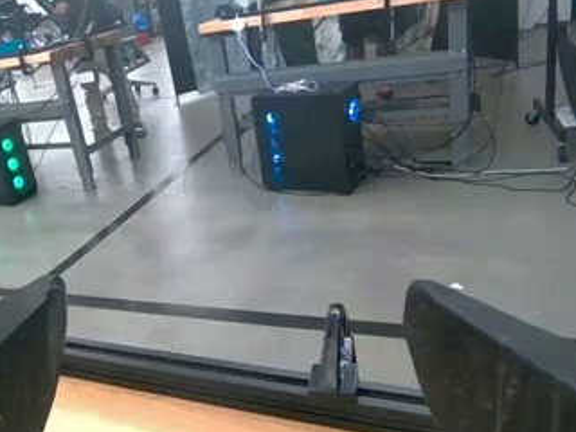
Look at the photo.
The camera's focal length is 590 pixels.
How much extra distance from the camera does the surface at (x=0, y=40) have compared with the surface at (x=279, y=206)?
roughly 0.51 m
Pick the nearer of the surface at (x=153, y=245) and the surface at (x=99, y=74).
the surface at (x=153, y=245)
Estimate depth: the surface at (x=384, y=314).
roughly 1.55 m
distance from camera to the surface at (x=108, y=152)?
roughly 3.35 m
For this image, determine the depth of the surface at (x=135, y=251).
roughly 2.05 m
Measure the straight-line distance from the surface at (x=108, y=152) to the surface at (x=279, y=206).
roughly 1.51 m
